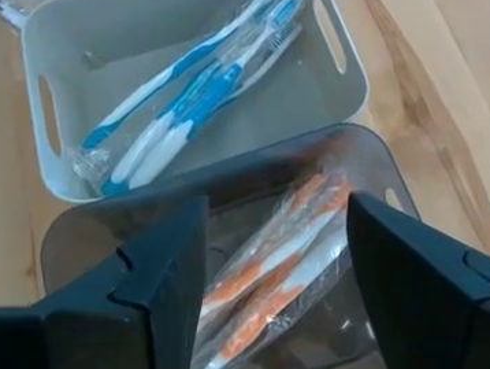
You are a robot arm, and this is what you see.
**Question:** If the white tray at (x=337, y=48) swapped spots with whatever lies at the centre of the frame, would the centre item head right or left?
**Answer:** Right

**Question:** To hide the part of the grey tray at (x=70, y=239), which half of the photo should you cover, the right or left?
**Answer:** Left

